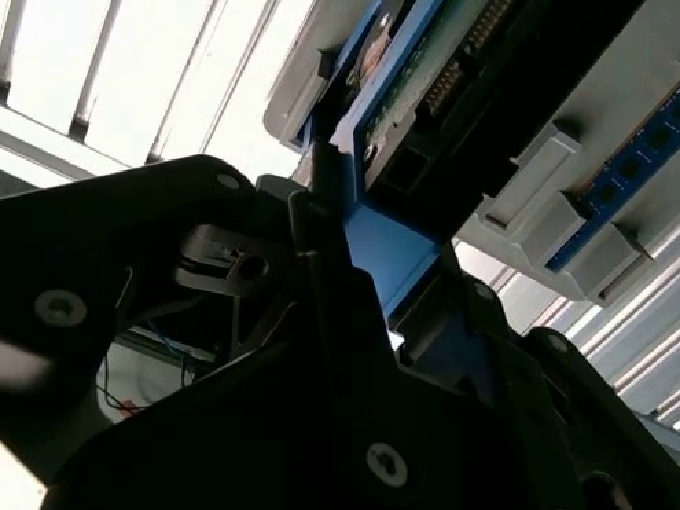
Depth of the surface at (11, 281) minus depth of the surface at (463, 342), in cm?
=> -3.5
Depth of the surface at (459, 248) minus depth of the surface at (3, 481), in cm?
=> 23.3
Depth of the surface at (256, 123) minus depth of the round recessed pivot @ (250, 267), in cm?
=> 15.4
